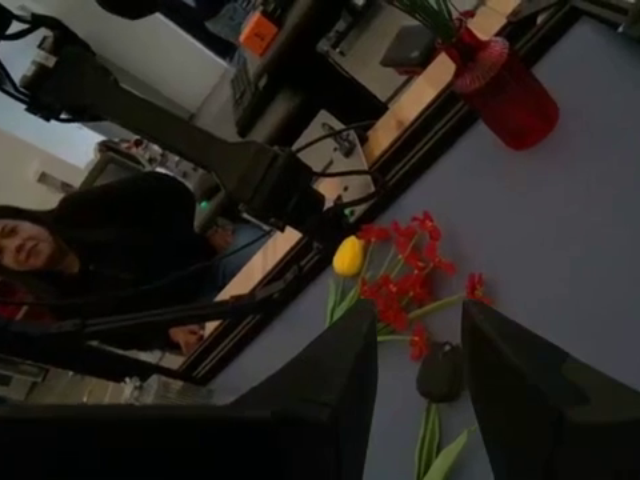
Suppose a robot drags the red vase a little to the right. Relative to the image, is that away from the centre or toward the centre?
Away from the centre.
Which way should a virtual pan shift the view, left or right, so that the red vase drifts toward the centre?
Right.
